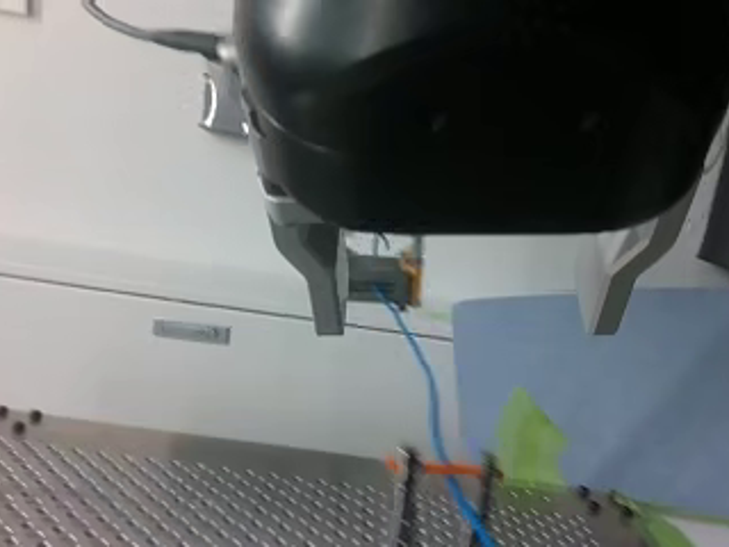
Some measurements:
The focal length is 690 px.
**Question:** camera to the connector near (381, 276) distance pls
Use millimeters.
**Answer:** 419

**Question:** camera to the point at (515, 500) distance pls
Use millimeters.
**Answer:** 590

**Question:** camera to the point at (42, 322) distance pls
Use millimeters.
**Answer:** 1084

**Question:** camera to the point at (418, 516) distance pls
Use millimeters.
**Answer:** 537

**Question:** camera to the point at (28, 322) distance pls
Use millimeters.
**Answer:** 1085

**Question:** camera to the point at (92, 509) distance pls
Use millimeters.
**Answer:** 491

